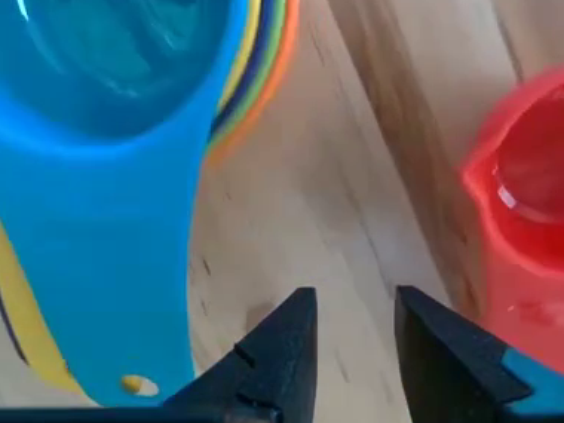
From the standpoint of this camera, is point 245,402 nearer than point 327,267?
Yes

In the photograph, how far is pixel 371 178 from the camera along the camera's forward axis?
0.520 feet

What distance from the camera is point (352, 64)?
0.492 ft

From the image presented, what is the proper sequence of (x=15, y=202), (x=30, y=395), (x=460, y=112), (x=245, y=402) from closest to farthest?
1. (x=245, y=402)
2. (x=15, y=202)
3. (x=460, y=112)
4. (x=30, y=395)

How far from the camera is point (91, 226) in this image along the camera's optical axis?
10.3 cm

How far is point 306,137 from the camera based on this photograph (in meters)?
0.16

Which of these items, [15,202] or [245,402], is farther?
[15,202]

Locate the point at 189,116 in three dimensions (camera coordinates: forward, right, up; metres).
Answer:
(0.095, -0.018, 0.018)

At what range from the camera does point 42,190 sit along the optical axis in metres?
0.10

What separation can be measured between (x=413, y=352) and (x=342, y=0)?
10.7cm

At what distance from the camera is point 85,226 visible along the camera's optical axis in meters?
0.10

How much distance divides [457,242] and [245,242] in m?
0.07

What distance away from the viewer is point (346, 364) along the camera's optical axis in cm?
17.8

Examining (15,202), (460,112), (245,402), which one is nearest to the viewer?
(245,402)

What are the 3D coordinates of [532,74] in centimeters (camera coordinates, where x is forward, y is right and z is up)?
(14.4, 7.7, 4.2)

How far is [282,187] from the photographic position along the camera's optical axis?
0.16 m

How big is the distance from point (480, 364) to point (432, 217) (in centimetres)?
9.8

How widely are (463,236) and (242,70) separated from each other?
10.1 cm

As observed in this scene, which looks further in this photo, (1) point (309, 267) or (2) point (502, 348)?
(1) point (309, 267)

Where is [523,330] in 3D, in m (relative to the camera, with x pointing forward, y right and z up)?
(0.142, 0.075, -0.037)

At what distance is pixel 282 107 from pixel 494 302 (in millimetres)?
89

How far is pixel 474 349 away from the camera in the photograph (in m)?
0.07
